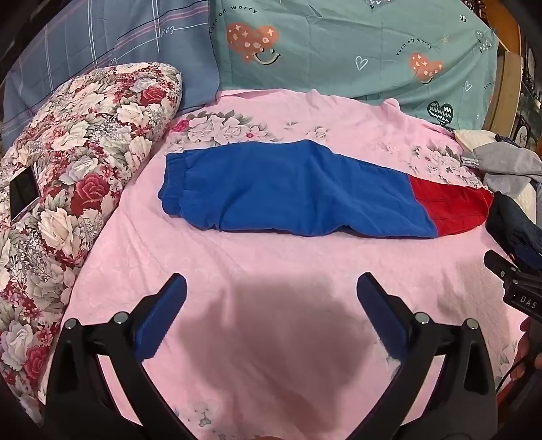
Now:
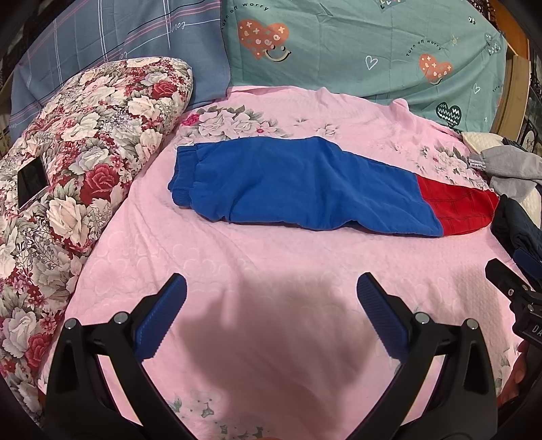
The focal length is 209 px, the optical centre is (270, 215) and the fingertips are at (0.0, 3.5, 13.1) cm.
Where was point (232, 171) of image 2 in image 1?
[221, 178]
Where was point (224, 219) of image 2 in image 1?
[215, 227]
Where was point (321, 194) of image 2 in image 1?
[313, 199]
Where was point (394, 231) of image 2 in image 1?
[387, 234]
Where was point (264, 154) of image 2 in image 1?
[254, 159]
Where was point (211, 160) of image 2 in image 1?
[201, 167]
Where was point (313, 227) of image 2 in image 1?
[305, 233]
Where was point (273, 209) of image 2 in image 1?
[264, 216]
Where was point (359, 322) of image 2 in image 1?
[354, 327]
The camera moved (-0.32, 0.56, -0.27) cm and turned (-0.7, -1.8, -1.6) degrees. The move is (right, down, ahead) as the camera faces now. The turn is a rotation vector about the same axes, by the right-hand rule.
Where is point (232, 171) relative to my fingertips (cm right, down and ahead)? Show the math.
In image 1: (221, 178)
Lens distortion: small
With the camera's turn undone = (221, 178) rotated by (0.7, 1.8, 1.6) degrees = (229, 174)
Shift in x = 229 - 232 = -3 px, too small to triangulate
Depth by eye ≈ 28.0 cm
Right of the camera ≈ -5.3 cm
Down from the camera ≈ -6.0 cm
Offset = (right, down, depth) - fingertips = (-5.3, -6.0, 28.0) - (0.0, 3.5, 13.1) = (-5.3, -9.5, 14.9) cm
Is that point where the fingertips would close? no
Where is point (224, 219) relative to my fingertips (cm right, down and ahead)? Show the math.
In image 1: (215, 227)
Lens distortion: small
With the camera's turn undone = (215, 227) rotated by (0.7, 1.8, 1.6) degrees = (222, 223)
Shift in y = 223 - 219 = 4 px, too small to triangulate
Depth by eye ≈ 27.8 cm
Right of the camera ≈ -6.3 cm
Down from the camera ≈ 0.6 cm
Offset = (right, down, depth) - fingertips = (-6.3, 0.6, 27.8) - (0.0, 3.5, 13.1) = (-6.3, -2.9, 14.7) cm
Is that point where the fingertips would close? no
